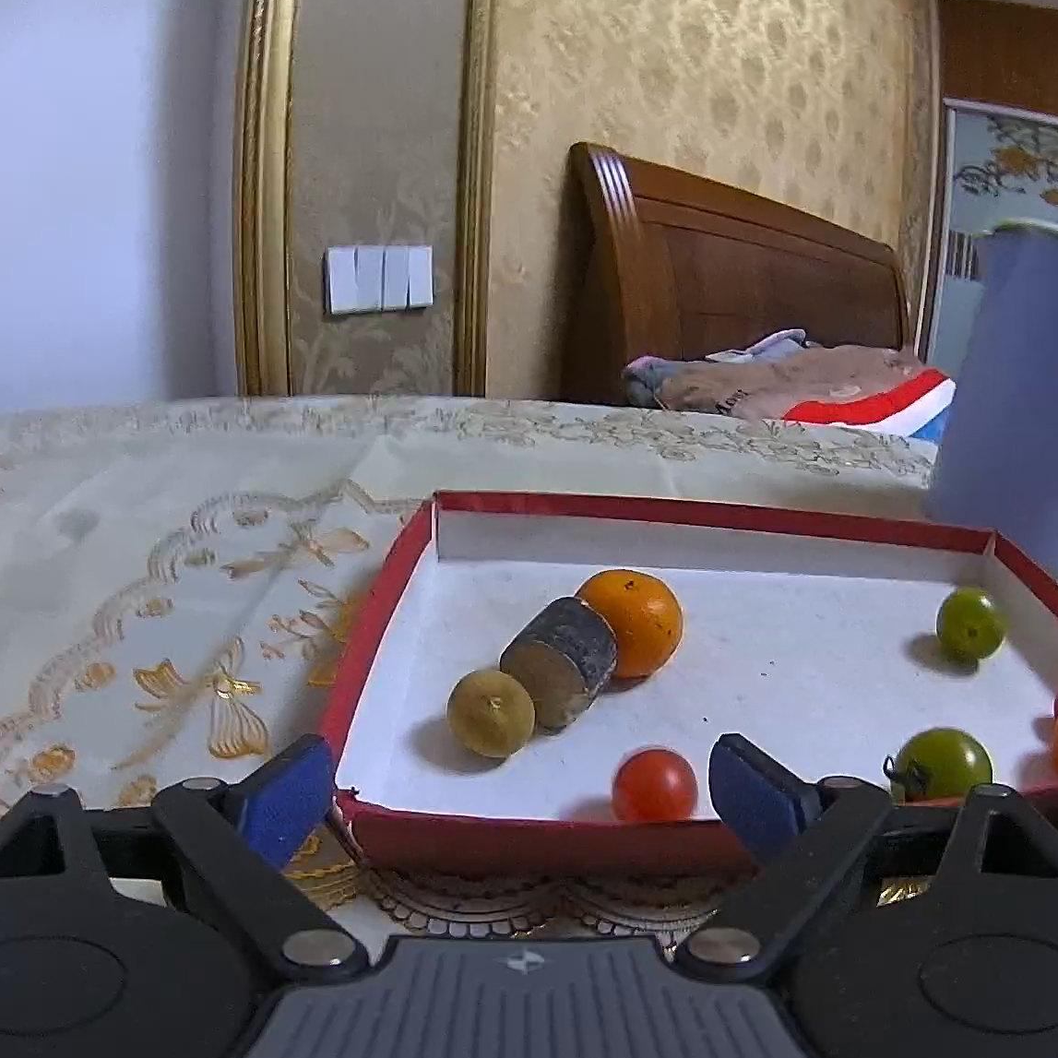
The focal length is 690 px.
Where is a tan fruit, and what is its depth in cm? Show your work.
Pixel: (491, 712)
Endpoints: (459, 681), (523, 745)
Apparent span = sqrt((523 - 459)^2 + (745 - 681)^2) = 91 px
True span: about 2.8 cm
Distance = focal length * true span / apparent span = 690 * 2.8 / 91 = 21.2 cm
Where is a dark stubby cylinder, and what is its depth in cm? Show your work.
Pixel: (563, 658)
Endpoints: (526, 627), (595, 696)
Apparent span = sqrt((595 - 526)^2 + (696 - 627)^2) = 98 px
True span: about 3.2 cm
Distance = focal length * true span / apparent span = 690 * 3.2 / 98 = 22.5 cm
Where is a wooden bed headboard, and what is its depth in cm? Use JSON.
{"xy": [695, 267], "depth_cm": 128.3}
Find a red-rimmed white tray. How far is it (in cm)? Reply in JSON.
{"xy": [808, 654], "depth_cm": 27.4}
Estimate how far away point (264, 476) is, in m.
0.43
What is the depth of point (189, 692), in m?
0.23
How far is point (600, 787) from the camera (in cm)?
20.8
